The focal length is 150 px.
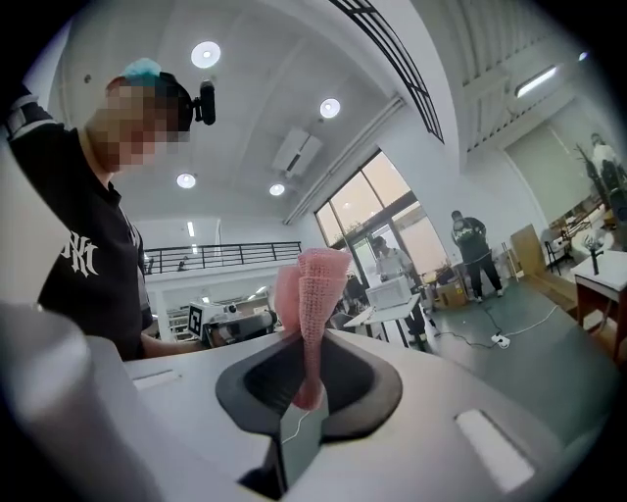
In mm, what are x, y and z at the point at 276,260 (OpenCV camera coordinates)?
(-1269, 204, 4895)

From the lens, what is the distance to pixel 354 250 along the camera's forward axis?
4.897 meters

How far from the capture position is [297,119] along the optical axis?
336.1 cm

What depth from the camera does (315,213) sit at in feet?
19.764

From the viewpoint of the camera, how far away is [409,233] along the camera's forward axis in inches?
142.60

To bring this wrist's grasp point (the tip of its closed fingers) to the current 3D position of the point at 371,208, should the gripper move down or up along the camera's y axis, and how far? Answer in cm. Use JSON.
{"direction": "up", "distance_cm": 149.2}

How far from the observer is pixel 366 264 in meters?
4.566

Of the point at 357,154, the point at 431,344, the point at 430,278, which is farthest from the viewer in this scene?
the point at 357,154

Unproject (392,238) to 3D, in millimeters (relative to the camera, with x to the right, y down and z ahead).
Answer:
(2265, -452, 3981)

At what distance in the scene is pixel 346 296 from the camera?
14.713 feet

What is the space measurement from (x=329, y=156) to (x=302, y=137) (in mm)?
1180

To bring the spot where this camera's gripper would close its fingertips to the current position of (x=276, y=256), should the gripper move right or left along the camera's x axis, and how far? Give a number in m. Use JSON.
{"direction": "left", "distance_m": 1.299}

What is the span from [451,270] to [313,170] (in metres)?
5.195

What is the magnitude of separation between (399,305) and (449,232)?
278.6 centimetres

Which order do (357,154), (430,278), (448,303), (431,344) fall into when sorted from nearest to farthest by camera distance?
(431,344), (448,303), (430,278), (357,154)

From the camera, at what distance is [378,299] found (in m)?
1.555

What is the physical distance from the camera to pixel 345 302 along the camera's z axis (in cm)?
454.7

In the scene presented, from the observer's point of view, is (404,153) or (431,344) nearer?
(431,344)

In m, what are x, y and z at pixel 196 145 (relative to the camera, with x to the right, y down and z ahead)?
(-3.362, -3.104, 2.960)

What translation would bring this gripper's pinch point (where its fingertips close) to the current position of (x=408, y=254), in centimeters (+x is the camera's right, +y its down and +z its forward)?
(261.1, -5.0, 359.5)

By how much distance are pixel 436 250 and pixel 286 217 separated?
5.304 meters

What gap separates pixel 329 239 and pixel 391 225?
2.373 metres

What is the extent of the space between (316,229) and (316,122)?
3.677 m

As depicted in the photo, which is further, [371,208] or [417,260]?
[371,208]

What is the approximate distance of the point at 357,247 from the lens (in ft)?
15.778

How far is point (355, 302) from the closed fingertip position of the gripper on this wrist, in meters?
4.712

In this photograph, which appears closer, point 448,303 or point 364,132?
point 448,303
